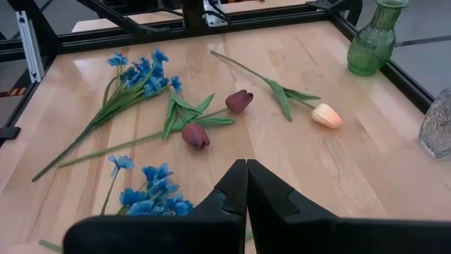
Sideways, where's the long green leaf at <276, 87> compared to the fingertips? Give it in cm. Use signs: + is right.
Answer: +8.1
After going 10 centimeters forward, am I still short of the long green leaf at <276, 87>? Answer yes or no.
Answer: yes
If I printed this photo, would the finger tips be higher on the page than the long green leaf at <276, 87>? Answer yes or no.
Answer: no
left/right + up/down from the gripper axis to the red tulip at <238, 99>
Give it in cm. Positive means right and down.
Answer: [+0.9, +3.4]
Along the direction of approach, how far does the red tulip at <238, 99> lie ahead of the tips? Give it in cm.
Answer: 28.0
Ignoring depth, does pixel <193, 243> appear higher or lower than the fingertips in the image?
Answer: lower
